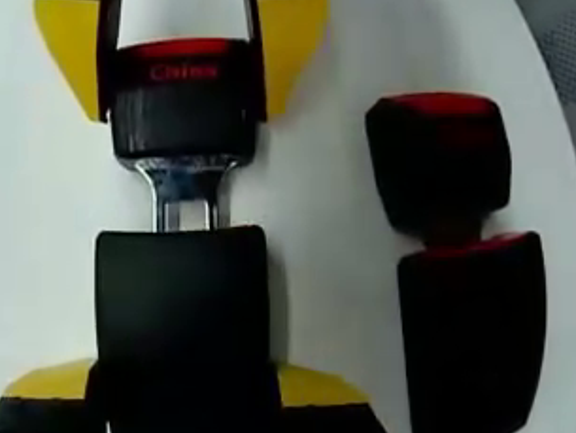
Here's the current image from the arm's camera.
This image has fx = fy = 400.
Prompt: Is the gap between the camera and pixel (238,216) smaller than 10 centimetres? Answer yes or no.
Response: No.

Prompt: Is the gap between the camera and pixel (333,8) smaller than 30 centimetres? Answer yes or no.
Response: Yes.

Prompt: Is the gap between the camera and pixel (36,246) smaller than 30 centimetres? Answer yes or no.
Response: Yes.

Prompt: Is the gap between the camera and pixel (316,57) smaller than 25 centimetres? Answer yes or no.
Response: Yes.

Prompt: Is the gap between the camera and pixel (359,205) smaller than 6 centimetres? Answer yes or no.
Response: No.

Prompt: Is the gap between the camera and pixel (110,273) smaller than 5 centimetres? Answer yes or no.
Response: No.

